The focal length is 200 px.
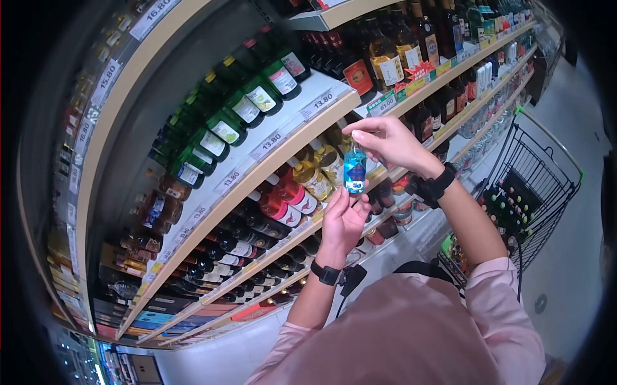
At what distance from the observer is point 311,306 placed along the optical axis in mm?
384

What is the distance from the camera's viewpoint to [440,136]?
722 mm

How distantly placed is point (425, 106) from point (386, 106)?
0.239 metres

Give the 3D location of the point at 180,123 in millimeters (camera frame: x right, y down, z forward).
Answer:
(-405, -232, 458)

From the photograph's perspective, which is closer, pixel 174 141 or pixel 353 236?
pixel 353 236

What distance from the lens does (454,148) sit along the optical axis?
998 millimetres

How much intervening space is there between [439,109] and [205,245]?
3.532 feet

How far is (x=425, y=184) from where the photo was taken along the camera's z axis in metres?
0.288

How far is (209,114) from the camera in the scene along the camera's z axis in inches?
17.87

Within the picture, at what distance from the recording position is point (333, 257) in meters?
0.369

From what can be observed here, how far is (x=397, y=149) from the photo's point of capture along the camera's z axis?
270 millimetres

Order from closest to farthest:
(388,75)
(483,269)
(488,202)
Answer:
(483,269)
(388,75)
(488,202)

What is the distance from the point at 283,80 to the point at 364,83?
0.743 feet

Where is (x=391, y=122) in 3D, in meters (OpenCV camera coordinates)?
(0.115, -0.121, 0.272)

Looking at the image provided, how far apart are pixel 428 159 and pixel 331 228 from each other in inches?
8.00

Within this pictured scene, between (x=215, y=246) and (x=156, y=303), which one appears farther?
(x=156, y=303)

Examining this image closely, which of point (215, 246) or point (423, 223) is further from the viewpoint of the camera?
point (423, 223)

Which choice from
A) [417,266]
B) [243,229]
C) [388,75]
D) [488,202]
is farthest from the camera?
[488,202]

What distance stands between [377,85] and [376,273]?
1.406 meters

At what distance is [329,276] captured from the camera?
0.366m

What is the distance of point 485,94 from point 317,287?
3.838 feet

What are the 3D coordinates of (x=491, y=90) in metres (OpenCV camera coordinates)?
(0.944, -0.599, 0.619)

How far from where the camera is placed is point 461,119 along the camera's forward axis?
692 mm
